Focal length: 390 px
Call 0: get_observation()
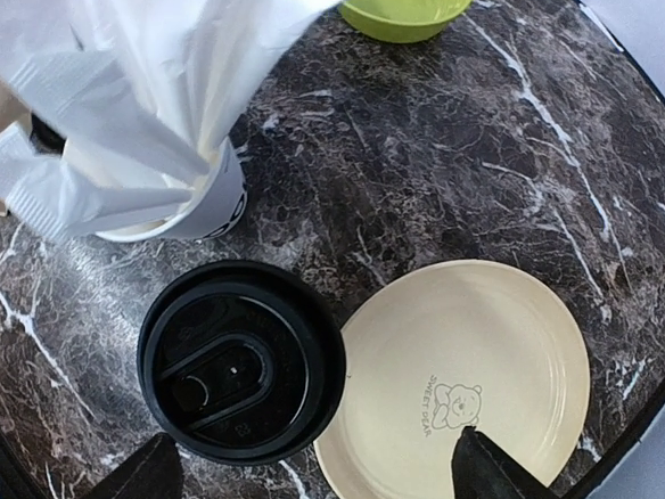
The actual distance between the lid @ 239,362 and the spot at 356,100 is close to 21.1 cm.
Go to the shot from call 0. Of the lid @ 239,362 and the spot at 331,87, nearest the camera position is the lid @ 239,362.
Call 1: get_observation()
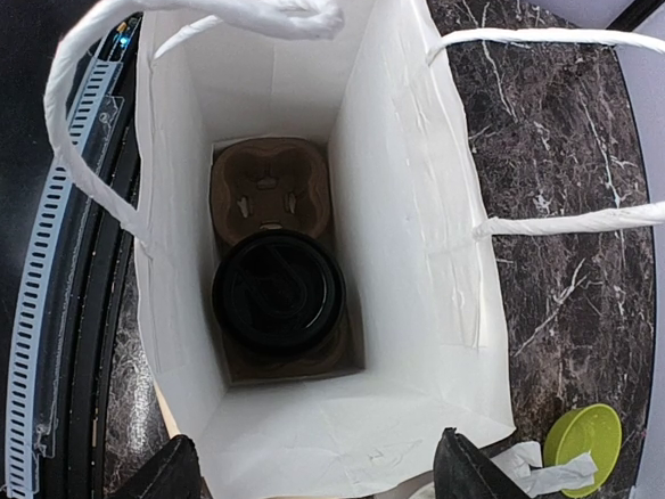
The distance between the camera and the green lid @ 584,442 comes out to 37.3 cm.
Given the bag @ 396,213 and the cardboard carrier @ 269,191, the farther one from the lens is the cardboard carrier.
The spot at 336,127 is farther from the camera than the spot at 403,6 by 15.3 cm.
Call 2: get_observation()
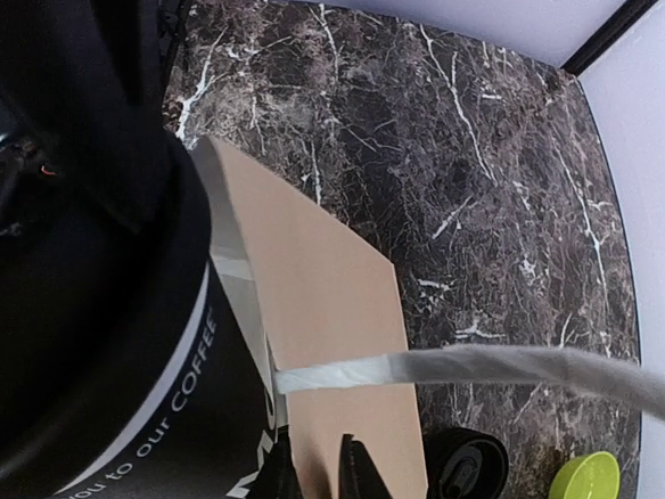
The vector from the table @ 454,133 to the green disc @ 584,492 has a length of 51.6 cm.
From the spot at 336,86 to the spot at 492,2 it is 35.4 cm.
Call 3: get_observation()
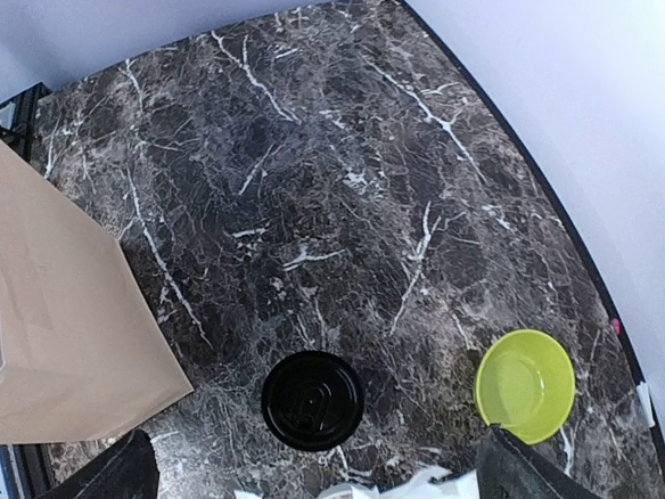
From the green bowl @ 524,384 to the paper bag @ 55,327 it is 41.9 cm.
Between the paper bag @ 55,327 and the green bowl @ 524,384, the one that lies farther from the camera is the green bowl.
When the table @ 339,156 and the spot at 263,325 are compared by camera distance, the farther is the table @ 339,156.
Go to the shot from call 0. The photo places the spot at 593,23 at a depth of 28.8 cm.
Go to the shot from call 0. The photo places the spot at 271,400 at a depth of 13.8 cm.
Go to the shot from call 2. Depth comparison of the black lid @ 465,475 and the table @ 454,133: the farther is the table.
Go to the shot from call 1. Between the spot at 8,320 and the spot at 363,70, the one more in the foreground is the spot at 363,70.
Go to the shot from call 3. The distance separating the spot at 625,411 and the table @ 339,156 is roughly 49.2 cm.
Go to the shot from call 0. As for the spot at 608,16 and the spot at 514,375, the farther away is the spot at 608,16.
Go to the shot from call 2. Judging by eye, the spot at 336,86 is 46.8 cm from the camera.
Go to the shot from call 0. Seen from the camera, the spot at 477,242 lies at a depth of 26.6 cm.
